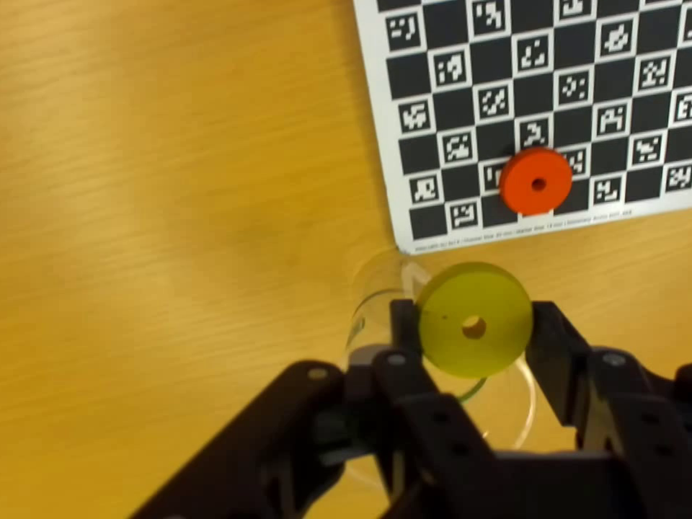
**Question:** distance from camera to the yellow disc at pixel column 478, row 293 (inches)?
**Answer:** 6.2 inches.

**Question:** How far off is pixel column 480, row 127 from whoever took this picture (inches)?
**Answer:** 10.5 inches.

**Question:** Which one is less deep in the scene, pixel column 641, row 452 or pixel column 83, row 314?
**Answer:** Pixel column 641, row 452.

**Question:** I wonder if pixel column 422, row 67 is further away from the camera than pixel column 204, row 356. Return a boolean.
**Answer:** False

**Question:** Pixel column 515, row 233 or pixel column 508, row 352: which one is farther away from the camera?
**Answer:** Pixel column 515, row 233.

**Question:** Please give distance of the yellow disc at pixel column 478, row 293 from pixel column 508, row 352. Use inches.
**Answer:** 0.9 inches.

**Question:** need distance pixel column 515, row 233 to pixel column 641, row 452
Use inches.
**Answer:** 8.8 inches.

